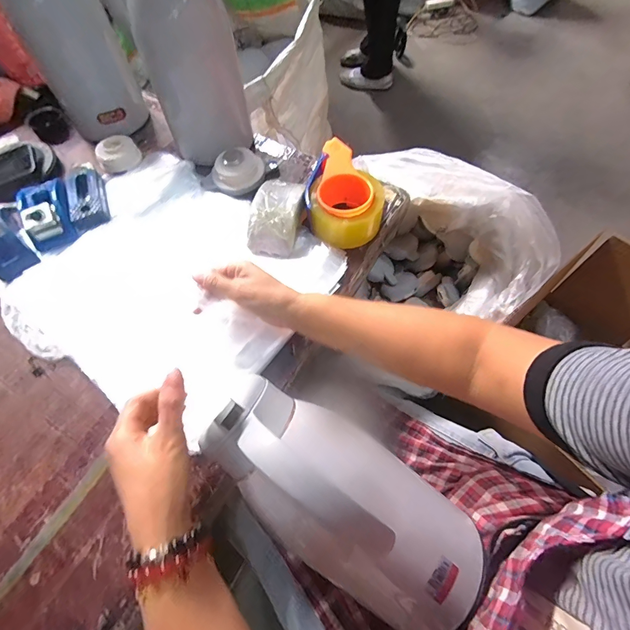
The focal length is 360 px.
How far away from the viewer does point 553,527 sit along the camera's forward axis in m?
0.266

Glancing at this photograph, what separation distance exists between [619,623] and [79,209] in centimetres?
71.6

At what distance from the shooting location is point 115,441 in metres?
0.289

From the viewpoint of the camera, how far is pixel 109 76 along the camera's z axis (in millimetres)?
624

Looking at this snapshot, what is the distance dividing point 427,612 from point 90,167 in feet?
2.542

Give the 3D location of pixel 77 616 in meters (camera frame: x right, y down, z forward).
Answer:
(-0.224, 0.284, 0.339)

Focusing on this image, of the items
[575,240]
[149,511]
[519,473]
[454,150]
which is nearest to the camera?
[149,511]

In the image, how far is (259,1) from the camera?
105.3 cm

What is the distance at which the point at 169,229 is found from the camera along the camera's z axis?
0.550 metres

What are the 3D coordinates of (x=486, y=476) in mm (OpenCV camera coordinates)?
(210, 197, 441)

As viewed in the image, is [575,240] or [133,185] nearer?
[133,185]

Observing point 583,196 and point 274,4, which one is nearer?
point 274,4

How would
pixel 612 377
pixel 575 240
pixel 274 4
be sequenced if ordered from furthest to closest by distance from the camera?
pixel 575 240 > pixel 274 4 > pixel 612 377

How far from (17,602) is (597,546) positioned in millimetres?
488

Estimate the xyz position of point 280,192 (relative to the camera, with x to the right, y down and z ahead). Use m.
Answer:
(-0.050, -0.177, 0.519)

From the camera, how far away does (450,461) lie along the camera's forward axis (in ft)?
1.631

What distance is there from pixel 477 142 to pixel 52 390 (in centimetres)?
190.3

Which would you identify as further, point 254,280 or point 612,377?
point 254,280

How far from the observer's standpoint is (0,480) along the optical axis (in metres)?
0.396

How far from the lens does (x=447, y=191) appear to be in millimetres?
713

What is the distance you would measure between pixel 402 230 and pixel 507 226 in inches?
9.98

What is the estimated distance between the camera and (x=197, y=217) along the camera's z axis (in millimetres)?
562

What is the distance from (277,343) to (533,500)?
1.096ft
